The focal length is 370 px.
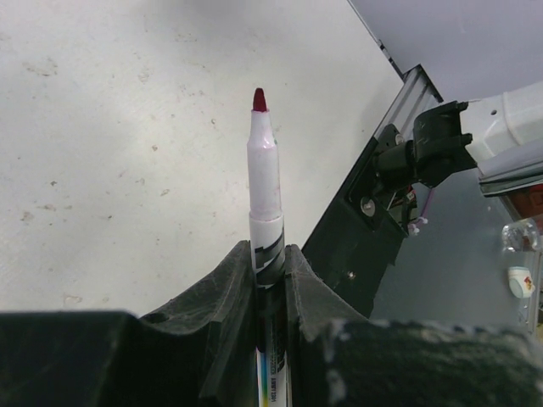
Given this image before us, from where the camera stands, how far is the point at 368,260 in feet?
1.629

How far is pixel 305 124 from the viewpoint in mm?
497

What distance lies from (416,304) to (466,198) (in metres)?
0.298

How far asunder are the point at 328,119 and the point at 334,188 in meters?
0.107

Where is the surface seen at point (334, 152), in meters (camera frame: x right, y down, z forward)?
(0.090, -0.072, 0.518)

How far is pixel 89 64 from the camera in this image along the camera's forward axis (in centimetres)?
34.3

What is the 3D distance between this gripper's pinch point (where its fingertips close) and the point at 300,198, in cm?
31.1

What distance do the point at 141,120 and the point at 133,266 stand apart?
0.140 metres

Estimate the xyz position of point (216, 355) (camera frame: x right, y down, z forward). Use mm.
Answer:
(-10, 28, 66)

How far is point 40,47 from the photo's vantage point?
32.1 cm

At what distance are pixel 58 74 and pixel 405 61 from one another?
646mm

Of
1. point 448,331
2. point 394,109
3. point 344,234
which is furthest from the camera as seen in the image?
point 394,109

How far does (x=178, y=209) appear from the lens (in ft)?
1.176

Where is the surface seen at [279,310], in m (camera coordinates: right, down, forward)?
(0.003, 0.032, 0.110)

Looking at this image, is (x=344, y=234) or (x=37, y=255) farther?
(x=344, y=234)

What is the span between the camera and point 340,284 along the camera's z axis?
1.493 feet

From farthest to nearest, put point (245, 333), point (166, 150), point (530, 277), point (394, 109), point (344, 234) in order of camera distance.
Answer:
point (530, 277) > point (394, 109) > point (344, 234) > point (166, 150) > point (245, 333)

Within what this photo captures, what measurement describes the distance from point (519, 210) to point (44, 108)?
0.969 m

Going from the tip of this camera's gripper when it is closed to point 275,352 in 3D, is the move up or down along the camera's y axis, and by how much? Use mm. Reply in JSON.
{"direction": "down", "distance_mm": 27}

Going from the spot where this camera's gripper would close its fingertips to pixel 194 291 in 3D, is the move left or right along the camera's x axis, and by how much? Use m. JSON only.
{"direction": "left", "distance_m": 0.019}

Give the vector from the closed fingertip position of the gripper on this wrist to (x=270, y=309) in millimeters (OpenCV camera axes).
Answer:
(0, 13, -40)

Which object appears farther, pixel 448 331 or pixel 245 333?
pixel 245 333

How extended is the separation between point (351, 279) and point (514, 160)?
1.720 ft

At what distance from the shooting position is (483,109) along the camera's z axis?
1.371 ft

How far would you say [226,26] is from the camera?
0.456 metres

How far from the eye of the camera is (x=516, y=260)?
78.6cm
